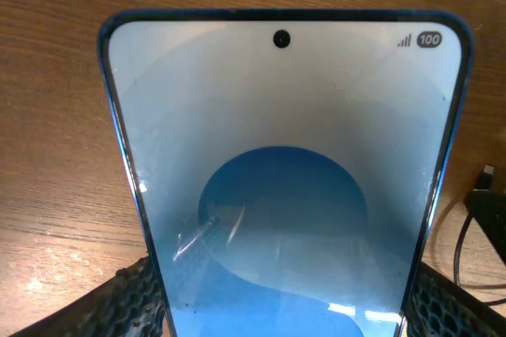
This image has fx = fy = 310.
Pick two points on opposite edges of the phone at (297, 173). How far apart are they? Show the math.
Actual size ~ 7.8 cm
Edge pixels: (126, 173), (443, 173)
Apparent size = 443 - 126 = 317 px
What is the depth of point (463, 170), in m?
0.285
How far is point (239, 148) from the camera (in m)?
0.072
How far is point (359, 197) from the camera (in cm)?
7.6
